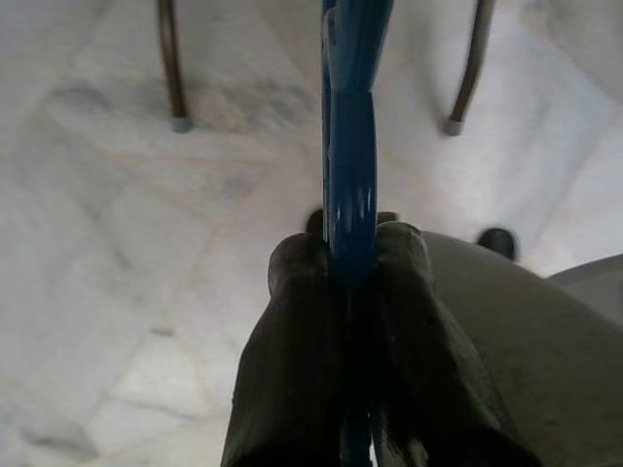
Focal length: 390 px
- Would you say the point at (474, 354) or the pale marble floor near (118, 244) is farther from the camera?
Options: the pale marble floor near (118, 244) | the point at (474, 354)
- the pale marble floor near (118, 244)
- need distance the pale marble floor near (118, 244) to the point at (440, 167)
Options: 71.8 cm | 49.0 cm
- 49.0 cm
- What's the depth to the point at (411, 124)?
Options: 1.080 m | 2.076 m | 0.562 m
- 0.562 m
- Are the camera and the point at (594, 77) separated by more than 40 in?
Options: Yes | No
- No
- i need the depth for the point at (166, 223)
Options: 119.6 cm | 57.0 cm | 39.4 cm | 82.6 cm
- 57.0 cm
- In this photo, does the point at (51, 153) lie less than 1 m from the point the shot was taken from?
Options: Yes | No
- Yes
